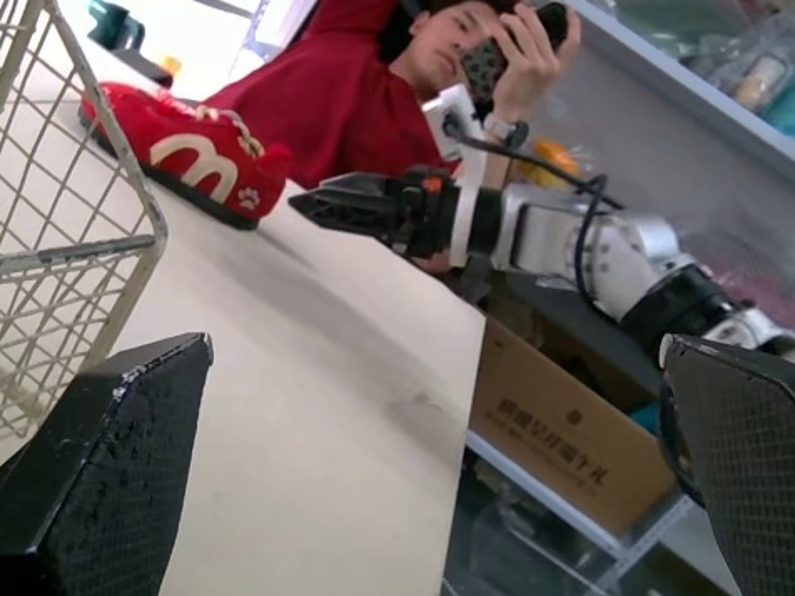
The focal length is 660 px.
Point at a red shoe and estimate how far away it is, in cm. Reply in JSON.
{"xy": [199, 152], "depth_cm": 47.3}
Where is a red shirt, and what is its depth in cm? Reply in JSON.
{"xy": [326, 99], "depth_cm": 95.6}
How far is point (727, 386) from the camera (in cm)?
8.6
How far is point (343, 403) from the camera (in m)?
0.365
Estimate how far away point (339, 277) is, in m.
0.511
